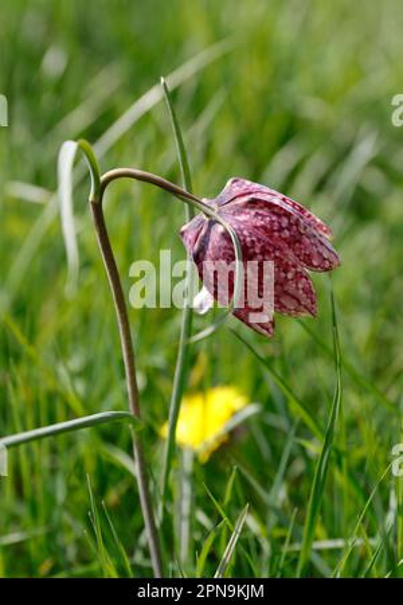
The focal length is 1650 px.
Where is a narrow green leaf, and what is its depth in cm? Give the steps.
Position in the image: (231, 545)
Edges: (218, 577), (247, 504)
Span in the image = √((247 - 218)² + (577 - 504)²) = 79 px
Real span ≈ 2.2 cm
Distance = focal length × real span / span in the image = 1650 × 2.2 / 79 = 45.9 cm
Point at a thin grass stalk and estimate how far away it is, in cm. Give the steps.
Position in the image: (184, 316)
Edges: (164, 82), (164, 502)
Span in the image = 502 - 82 = 420 px
Real span ≈ 11.7 cm
Distance = focal length × real span / span in the image = 1650 × 11.7 / 420 = 46.0 cm
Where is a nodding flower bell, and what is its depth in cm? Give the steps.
Position in the image: (261, 245)
Edges: (203, 200), (316, 297)
Span in the image = √((316 - 203)² + (297 - 200)²) = 149 px
Real span ≈ 4.0 cm
Distance = focal length × real span / span in the image = 1650 × 4.0 / 149 = 44.3 cm
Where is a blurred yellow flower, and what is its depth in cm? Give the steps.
Position in the image: (207, 420)
Edges: (182, 447), (235, 389)
Span in the image = √((235 - 182)² + (447 - 389)²) = 79 px
Real span ≈ 2.9 cm
Distance = focal length × real span / span in the image = 1650 × 2.9 / 79 = 60.6 cm
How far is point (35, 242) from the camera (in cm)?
68.6
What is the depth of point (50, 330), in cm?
65.4
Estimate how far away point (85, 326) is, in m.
0.668
